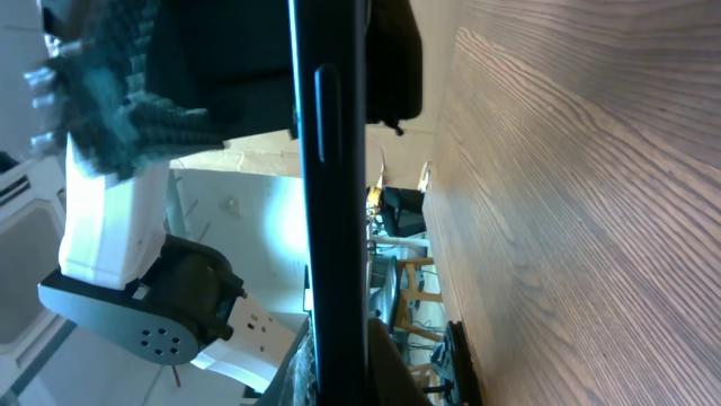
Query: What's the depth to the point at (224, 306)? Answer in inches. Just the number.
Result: 13.6
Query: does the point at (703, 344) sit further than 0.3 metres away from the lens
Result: no
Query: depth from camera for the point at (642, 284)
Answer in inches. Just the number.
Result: 8.4
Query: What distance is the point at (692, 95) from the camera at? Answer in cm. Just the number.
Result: 19.4
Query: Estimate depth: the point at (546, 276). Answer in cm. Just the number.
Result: 31.2
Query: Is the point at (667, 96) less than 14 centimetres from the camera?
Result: no
